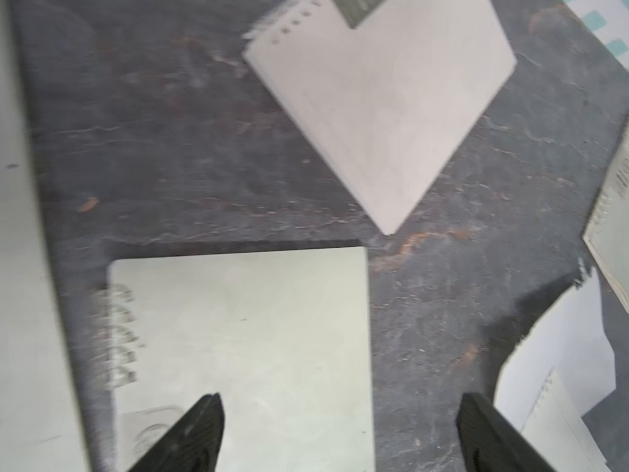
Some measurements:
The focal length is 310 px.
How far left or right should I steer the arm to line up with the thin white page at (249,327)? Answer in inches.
left by 2.0
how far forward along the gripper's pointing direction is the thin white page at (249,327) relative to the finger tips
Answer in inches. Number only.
3.3
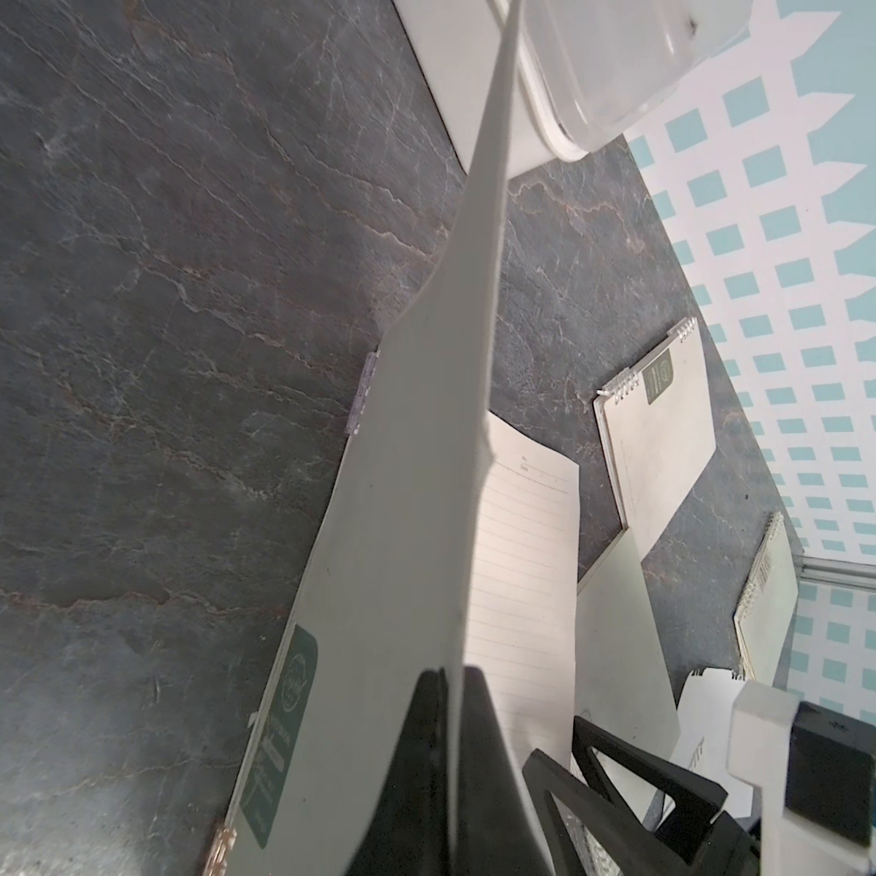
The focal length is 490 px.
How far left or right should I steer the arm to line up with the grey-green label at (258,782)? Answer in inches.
left by 3.1
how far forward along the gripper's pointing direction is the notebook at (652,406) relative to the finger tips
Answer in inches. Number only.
13.5
